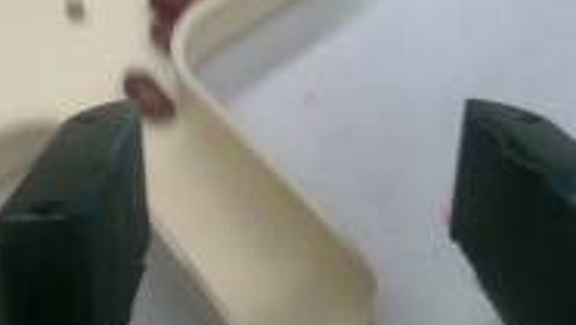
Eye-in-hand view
Which object lies further away from the lens, pixel 515,304 or pixel 196,239? Return JSON.

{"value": "pixel 196,239"}

Guess how far pixel 150,72 is from the lens. Use meters. Round it. Return JSON.

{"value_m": 0.16}

distance pixel 466,17 and pixel 100,125
Use meters. Round it. Return JSON.

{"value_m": 0.11}

Calculate the distance from pixel 128,187 to pixel 196,239. Use meters. Round it. Return JSON.

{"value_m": 0.05}

How much distance separates the camera from pixel 466,17, in meters? Round it. Return JSON.

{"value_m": 0.17}

